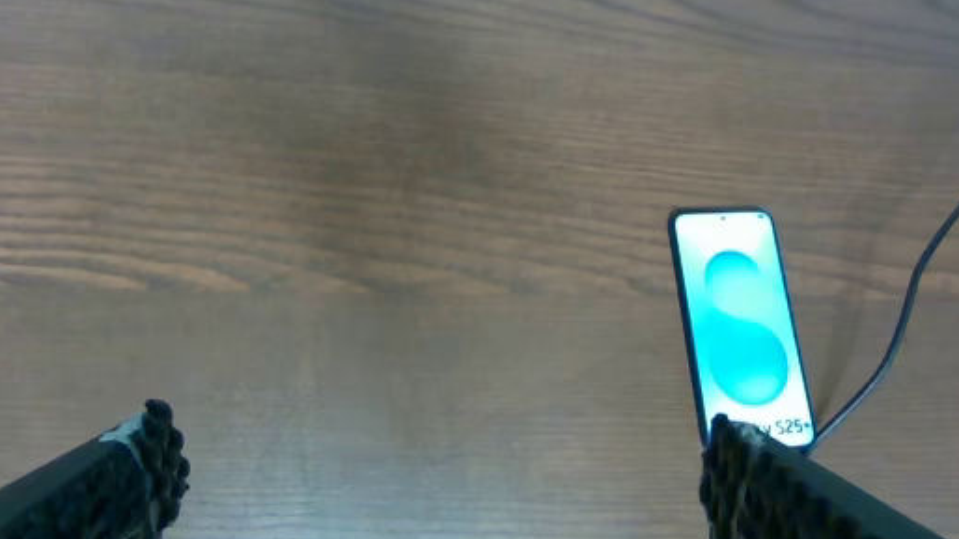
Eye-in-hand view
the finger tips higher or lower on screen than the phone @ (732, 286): lower
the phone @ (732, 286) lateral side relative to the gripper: right
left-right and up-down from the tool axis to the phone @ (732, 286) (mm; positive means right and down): 188, 132
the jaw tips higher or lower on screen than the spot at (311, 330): lower
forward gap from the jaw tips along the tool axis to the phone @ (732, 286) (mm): 278
